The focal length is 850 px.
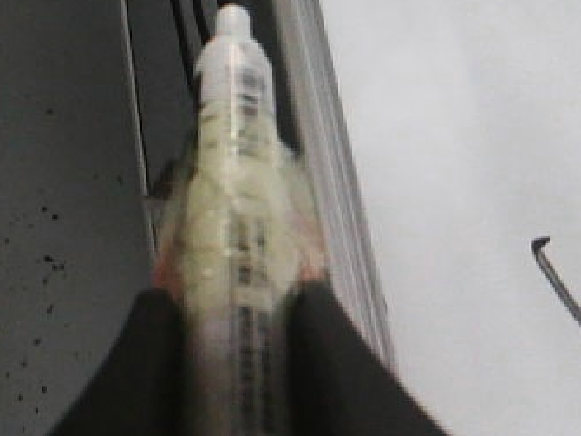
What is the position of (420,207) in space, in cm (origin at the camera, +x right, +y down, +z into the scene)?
(4.5, -0.4, 29.7)

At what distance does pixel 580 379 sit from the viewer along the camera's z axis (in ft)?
0.877

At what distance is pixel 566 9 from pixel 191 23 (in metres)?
0.297

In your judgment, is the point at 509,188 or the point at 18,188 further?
the point at 18,188

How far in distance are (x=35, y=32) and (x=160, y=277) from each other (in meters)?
1.118

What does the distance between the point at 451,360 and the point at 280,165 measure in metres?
0.174

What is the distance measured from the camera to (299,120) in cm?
31.7

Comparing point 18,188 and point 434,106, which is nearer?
point 434,106

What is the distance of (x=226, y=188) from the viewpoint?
122 mm

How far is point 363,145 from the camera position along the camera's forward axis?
12.19 inches

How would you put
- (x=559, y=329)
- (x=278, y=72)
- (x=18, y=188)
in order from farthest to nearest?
(x=18, y=188) > (x=278, y=72) > (x=559, y=329)

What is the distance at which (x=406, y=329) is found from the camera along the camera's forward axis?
0.297 m

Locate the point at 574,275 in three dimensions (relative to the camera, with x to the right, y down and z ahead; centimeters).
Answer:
(8.6, 1.7, 27.0)

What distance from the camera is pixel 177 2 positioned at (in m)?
0.550

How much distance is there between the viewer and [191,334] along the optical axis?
0.347 feet

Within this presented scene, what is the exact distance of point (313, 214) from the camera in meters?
0.136

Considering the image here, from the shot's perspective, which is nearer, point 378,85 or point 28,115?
point 378,85

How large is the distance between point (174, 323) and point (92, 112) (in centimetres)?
109.2

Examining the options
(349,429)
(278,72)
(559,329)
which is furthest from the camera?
(278,72)

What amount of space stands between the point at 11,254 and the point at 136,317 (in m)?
1.026

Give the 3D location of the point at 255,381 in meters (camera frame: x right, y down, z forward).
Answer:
(-0.004, 0.018, 0.100)

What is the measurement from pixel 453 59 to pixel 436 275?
0.242ft

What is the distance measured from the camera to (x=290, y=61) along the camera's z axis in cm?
32.2
